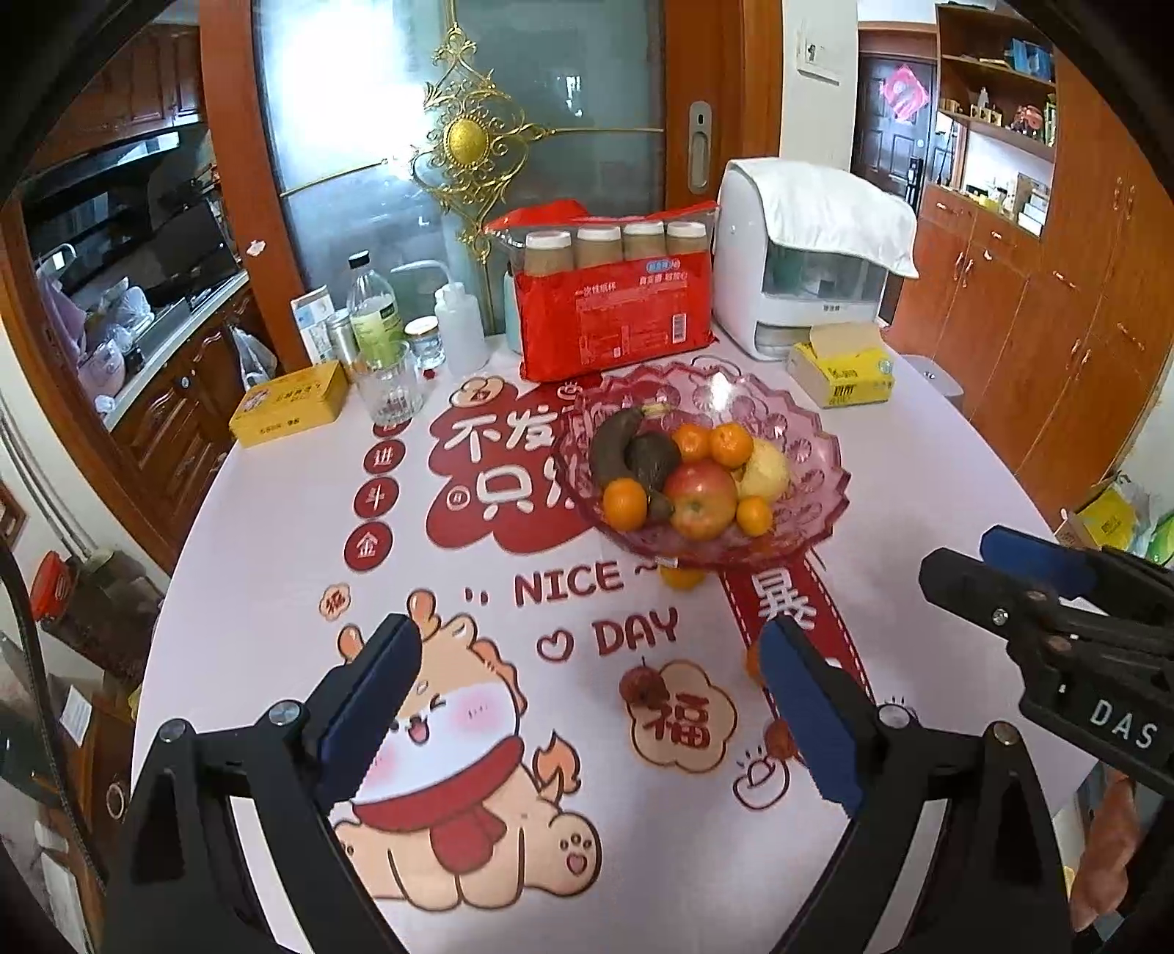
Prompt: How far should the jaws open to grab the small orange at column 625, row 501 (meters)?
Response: Close to 0.033 meters.

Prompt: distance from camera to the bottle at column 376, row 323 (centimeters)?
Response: I'd say 54.2 centimeters.

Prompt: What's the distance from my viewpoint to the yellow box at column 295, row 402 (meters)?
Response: It's about 0.522 meters away.

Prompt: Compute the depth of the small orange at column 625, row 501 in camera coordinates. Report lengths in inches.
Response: Looks like 13.0 inches.

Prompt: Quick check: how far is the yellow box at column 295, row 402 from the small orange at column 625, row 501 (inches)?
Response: Just about 19.2 inches.

